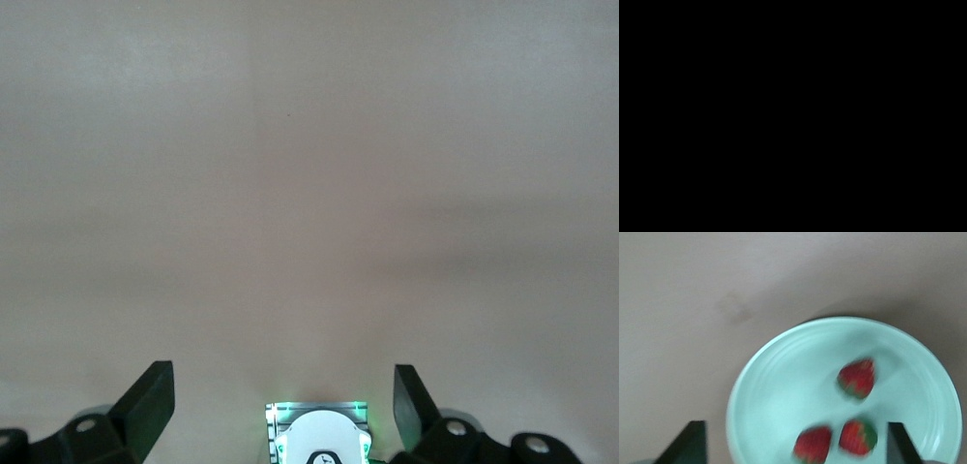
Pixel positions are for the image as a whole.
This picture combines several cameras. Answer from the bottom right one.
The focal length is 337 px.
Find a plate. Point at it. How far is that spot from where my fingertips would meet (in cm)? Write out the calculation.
Where the fingertips would meet: pixel (797, 431), depth ≈ 16.4 cm
Plate: pixel (764, 392), depth ≈ 29.8 cm
Ahead = object depth - fingertip depth = 29.8 - 16.4 = 13.4 cm
Right of the fingertips ≈ -3.8 cm
Down from the fingertips ≈ 1.6 cm
Distance = sqrt(ahead^2 + right^2 + down^2) = sqrt(13.4^2 + (-3.8)^2 + 1.6^2) = 14.0 cm
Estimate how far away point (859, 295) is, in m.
0.284
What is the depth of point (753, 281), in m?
0.287
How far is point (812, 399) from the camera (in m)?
0.299
